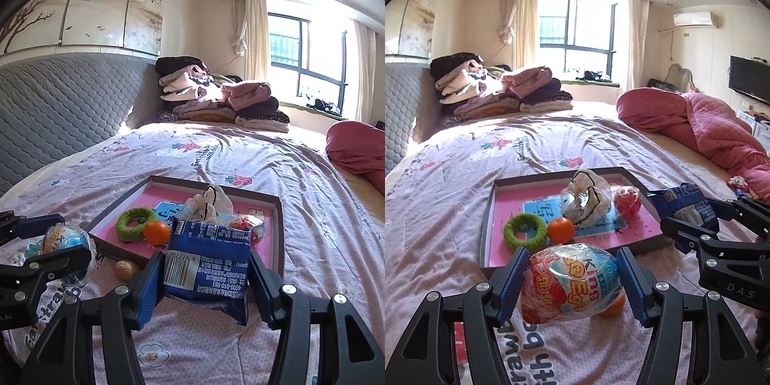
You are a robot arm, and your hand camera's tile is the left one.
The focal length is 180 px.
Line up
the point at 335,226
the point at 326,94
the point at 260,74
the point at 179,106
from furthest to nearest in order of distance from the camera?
the point at 326,94 > the point at 260,74 > the point at 179,106 > the point at 335,226

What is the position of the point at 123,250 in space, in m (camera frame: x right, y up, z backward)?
(-0.093, -0.076, -0.223)

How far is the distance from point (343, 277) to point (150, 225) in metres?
0.314

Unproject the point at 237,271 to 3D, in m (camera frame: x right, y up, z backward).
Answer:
(0.025, -0.043, -0.092)

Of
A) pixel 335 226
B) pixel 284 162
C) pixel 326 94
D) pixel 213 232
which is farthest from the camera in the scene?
pixel 326 94

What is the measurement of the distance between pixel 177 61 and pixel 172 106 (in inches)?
16.22

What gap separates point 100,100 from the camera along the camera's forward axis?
2.774 feet

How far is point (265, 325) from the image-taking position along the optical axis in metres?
0.153

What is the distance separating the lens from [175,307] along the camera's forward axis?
180mm

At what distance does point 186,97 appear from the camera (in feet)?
3.962

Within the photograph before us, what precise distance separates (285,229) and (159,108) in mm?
1359

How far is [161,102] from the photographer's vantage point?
4.420 ft

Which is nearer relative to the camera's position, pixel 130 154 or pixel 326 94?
pixel 130 154

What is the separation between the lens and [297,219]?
32.1 centimetres

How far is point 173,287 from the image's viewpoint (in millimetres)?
91

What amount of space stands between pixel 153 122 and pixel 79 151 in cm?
68.2

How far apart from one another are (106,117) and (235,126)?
80.7 cm

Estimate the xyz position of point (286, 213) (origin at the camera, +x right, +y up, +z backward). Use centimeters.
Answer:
(19.5, -4.0, -34.3)

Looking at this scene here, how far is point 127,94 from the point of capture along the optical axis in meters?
1.035

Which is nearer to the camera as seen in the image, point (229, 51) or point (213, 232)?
point (213, 232)

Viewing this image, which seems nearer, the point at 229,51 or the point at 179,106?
the point at 179,106

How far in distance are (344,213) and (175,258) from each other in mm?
438

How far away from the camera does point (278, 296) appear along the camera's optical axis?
6.6 cm
